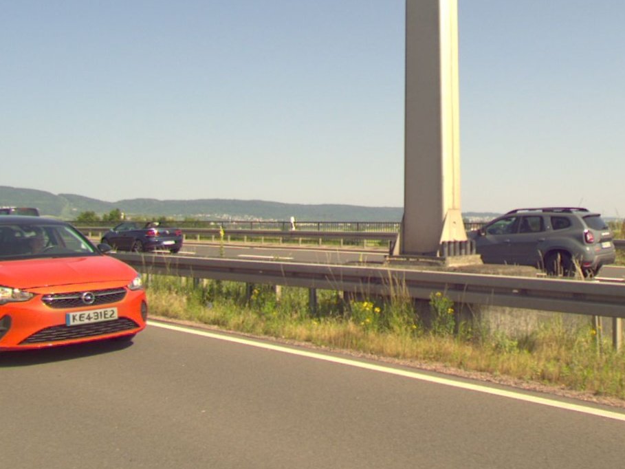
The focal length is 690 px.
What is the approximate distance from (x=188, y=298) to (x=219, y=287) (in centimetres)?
160

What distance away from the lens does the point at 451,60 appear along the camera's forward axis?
7774 millimetres

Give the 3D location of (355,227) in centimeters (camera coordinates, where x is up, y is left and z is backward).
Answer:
(30, -190, -2988)

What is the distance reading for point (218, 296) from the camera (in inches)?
408

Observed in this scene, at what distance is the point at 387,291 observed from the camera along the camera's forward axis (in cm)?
781

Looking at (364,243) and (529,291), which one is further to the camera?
(364,243)

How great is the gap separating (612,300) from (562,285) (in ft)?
1.59

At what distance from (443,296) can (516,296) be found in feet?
2.82

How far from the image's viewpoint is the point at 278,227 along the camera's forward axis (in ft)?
110

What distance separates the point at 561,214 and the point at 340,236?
14.5 m

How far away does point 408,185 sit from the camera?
8.09 metres

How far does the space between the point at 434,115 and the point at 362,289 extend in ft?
7.03

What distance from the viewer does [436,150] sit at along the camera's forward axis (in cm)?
775

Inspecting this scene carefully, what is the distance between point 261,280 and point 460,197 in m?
3.05

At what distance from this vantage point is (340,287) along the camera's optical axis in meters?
8.41

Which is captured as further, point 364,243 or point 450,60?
point 364,243

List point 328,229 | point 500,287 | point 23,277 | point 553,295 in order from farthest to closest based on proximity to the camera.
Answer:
point 328,229, point 23,277, point 500,287, point 553,295

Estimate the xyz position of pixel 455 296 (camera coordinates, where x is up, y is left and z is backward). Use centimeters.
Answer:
(-63, -149, -702)

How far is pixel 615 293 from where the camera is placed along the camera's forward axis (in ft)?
19.2

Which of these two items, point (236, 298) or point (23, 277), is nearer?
point (23, 277)

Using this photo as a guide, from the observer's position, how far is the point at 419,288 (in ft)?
24.5

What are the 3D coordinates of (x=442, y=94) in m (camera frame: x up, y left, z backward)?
(1.57, -1.51, -7.75)

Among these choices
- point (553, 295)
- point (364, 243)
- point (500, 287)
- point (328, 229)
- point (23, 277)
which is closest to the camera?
point (553, 295)
